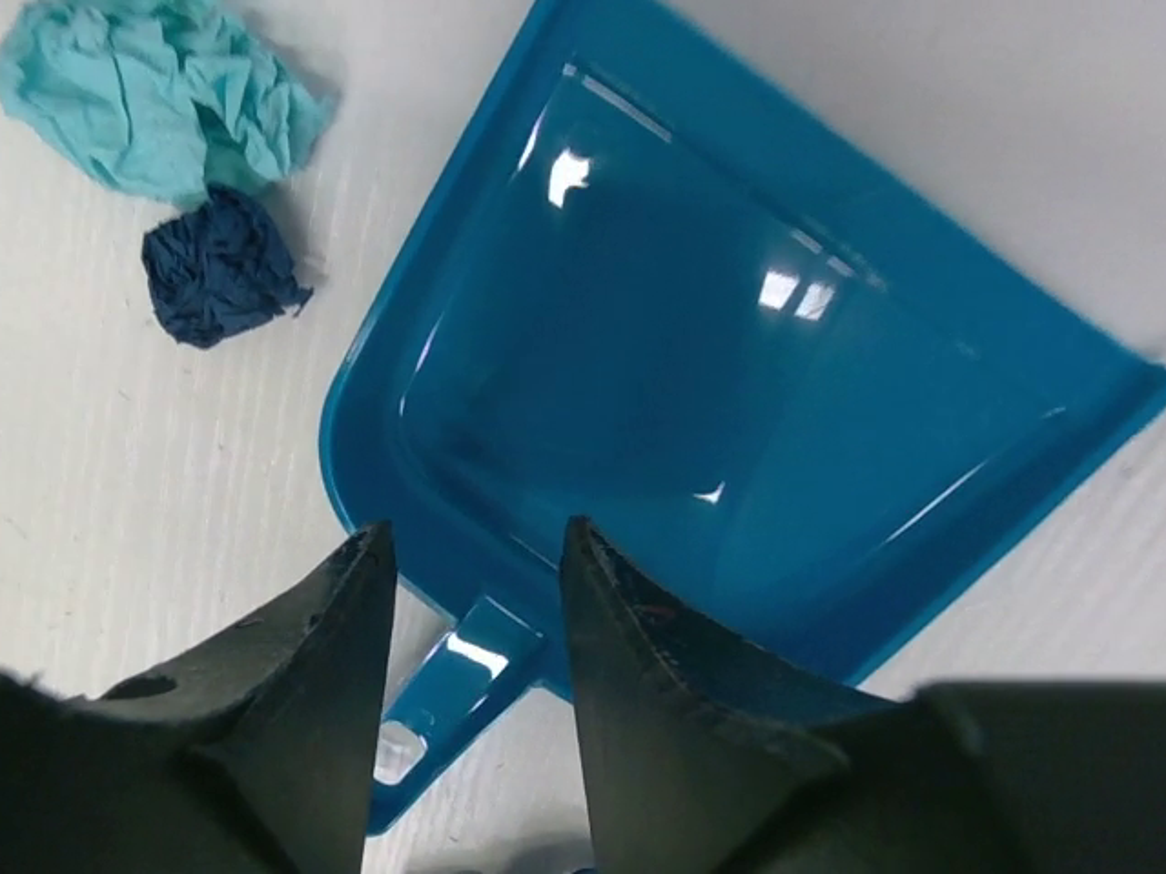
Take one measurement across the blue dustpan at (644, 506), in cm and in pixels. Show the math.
True span: about 12.1 cm
Endpoints: (369, 314), (873, 667)
Span in pixels = sqrt((873 - 369)^2 + (667 - 314)^2) = 615 px
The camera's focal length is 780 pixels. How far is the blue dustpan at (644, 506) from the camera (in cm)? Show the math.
Depth = focal length * true span / span in pixels = 780 * 12.1 / 615 = 15.3 cm
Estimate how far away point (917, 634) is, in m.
0.149
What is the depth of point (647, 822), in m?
0.070
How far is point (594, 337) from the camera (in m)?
0.157
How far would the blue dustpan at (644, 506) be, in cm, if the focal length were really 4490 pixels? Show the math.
Depth = focal length * true span / span in pixels = 4490 * 12.1 / 615 = 88.3 cm
